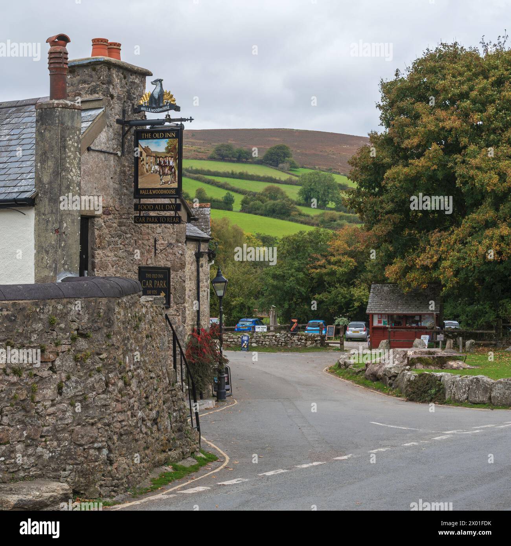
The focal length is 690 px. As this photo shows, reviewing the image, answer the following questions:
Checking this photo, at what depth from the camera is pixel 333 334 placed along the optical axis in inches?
1893

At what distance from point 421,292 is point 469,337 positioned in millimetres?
4792

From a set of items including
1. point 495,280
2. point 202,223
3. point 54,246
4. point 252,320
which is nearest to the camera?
point 54,246

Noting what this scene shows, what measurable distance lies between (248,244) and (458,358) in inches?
1804

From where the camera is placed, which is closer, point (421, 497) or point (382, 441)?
point (421, 497)

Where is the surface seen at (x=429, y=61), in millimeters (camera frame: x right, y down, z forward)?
(9292, -11313, 36875)

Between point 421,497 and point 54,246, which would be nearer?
point 421,497

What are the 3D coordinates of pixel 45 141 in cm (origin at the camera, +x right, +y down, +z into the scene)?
(-384, -240, 1258)

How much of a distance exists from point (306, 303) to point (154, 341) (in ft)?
137

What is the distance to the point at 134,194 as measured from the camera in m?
17.9

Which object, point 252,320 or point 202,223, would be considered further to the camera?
point 252,320

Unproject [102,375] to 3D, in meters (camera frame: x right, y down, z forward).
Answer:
(-2.10, 1.41, 9.47)

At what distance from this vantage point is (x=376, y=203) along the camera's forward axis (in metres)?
38.4

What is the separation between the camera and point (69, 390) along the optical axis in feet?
30.1

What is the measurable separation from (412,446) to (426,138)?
2362cm

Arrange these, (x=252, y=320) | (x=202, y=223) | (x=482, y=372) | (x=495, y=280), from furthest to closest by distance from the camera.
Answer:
1. (x=252, y=320)
2. (x=495, y=280)
3. (x=202, y=223)
4. (x=482, y=372)

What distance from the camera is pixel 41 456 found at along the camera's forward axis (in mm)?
8938

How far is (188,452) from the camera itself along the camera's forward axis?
12711mm

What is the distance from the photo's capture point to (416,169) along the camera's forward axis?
1344 inches

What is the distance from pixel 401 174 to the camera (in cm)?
3462

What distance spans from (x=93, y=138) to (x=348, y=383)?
1510cm

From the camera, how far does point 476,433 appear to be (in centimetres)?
1542

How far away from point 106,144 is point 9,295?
924 cm
